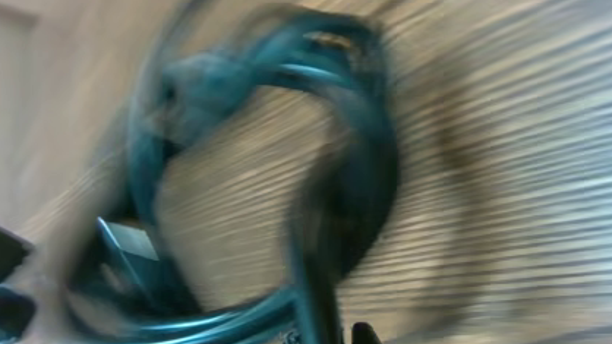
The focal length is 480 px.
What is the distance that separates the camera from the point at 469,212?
154 millimetres

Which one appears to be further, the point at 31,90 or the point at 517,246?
the point at 31,90

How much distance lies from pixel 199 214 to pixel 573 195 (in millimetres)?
227

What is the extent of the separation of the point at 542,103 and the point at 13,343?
169mm

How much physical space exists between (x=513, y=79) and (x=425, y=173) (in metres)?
0.044

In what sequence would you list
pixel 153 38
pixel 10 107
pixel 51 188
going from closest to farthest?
pixel 153 38 → pixel 51 188 → pixel 10 107

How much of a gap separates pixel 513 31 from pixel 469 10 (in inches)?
0.81

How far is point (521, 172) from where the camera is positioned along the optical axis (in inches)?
5.55

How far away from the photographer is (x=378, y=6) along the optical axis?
200 millimetres

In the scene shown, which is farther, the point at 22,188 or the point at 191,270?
the point at 22,188

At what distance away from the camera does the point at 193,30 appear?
349mm

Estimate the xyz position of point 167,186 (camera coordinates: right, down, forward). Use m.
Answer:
(-0.098, 0.010, 0.350)

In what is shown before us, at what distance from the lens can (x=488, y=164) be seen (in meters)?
0.150

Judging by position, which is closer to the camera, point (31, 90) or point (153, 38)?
point (153, 38)

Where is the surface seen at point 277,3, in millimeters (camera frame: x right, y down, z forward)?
(-15, -93, 264)

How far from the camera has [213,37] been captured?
1.059ft

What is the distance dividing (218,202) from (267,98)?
0.233ft

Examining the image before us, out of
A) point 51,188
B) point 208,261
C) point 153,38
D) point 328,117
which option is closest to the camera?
point 328,117

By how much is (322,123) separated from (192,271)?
14.3cm

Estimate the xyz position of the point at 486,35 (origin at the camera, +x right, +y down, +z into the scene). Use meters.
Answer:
(0.062, -0.046, 0.156)

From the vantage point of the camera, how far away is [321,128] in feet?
0.722

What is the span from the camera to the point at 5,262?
5.50 inches

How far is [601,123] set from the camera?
0.408ft
